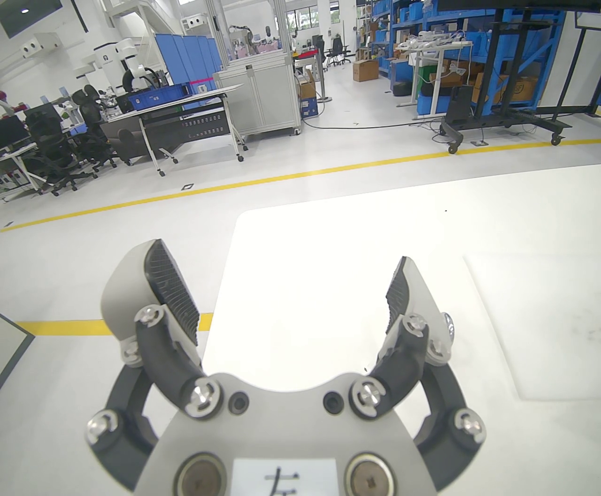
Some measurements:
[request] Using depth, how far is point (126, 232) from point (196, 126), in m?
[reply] Best guess: 1.417m.
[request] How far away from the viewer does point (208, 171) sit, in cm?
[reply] It's about 247.5cm away.
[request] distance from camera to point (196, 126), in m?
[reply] 2.481m, roughly.
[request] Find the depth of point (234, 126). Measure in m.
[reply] Its depth is about 2.724m.
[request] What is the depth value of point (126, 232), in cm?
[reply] 188.9cm, roughly.
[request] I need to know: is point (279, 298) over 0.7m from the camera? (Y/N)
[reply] N
